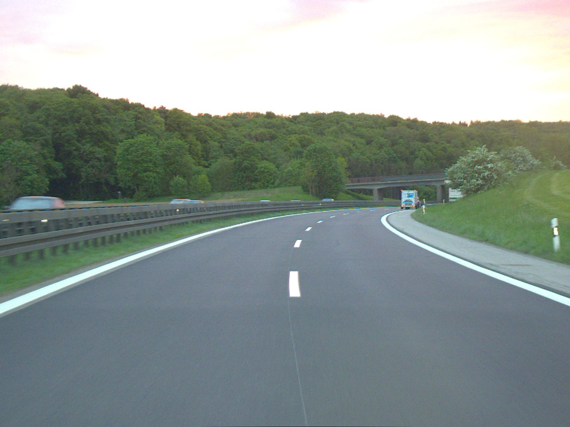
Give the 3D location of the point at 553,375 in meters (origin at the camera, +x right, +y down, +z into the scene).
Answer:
(2.32, 1.39, 10.53)

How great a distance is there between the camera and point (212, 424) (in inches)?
322

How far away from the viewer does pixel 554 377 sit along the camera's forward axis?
10.5 metres

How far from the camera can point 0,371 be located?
1046 cm

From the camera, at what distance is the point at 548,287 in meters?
20.4

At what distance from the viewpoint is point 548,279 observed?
22719 millimetres

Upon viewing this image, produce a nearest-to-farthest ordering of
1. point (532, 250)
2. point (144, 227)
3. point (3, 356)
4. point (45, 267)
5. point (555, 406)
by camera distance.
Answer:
point (555, 406) < point (3, 356) < point (45, 267) < point (532, 250) < point (144, 227)

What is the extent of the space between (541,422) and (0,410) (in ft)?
12.4

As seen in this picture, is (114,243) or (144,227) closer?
(114,243)

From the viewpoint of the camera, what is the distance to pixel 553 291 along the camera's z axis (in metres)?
19.6

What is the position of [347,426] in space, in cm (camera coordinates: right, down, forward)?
(41, 141, 810)

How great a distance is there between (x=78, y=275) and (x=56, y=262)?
6.58ft

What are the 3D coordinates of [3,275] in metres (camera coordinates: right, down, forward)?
(-4.68, 1.02, 20.37)

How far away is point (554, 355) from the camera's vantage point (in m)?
11.8

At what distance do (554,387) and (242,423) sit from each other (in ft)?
9.91

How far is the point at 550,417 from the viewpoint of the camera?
27.9 feet

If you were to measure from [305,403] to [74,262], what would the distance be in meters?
16.2

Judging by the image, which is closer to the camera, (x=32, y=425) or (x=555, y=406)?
(x=32, y=425)

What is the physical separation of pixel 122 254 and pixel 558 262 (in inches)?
401

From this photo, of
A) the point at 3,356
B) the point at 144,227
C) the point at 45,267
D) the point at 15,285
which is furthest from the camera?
the point at 144,227

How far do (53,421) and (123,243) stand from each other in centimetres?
2627

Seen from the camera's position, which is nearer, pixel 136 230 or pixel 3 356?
pixel 3 356

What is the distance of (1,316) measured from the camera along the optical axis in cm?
1483
